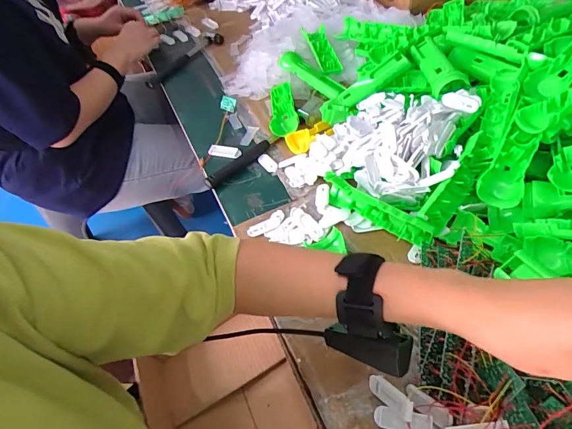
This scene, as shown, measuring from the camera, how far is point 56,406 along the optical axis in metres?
0.238

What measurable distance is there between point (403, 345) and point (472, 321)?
0.241ft

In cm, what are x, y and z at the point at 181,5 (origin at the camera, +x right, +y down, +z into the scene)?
(-30.3, -60.8, 110.9)

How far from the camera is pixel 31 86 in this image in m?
0.712

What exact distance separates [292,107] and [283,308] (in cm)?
45.7

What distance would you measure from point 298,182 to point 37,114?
0.521m

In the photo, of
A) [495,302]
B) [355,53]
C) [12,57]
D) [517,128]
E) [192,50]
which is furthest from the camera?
[192,50]

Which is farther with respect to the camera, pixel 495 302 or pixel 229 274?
pixel 229 274

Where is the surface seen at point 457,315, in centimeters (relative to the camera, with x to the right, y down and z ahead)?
(11.4, 6.8, 25.5)

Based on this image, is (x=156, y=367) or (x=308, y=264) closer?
(x=308, y=264)

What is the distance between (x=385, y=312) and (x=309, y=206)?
1.018ft

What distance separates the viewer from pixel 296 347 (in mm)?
449

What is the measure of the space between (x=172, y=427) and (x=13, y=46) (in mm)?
698

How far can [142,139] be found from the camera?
3.300ft

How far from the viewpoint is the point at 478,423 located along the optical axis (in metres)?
0.334

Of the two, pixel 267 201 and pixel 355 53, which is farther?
pixel 355 53

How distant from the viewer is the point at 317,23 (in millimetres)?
890

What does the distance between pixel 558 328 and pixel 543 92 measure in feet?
1.493

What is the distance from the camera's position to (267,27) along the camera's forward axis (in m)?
0.965

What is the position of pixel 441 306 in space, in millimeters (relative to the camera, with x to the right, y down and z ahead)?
(105, 63, 259)

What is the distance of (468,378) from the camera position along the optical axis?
0.362 metres

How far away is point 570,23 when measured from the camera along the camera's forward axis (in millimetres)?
606

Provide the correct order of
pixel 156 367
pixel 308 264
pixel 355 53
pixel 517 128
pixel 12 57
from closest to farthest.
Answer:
pixel 308 264
pixel 517 128
pixel 156 367
pixel 12 57
pixel 355 53
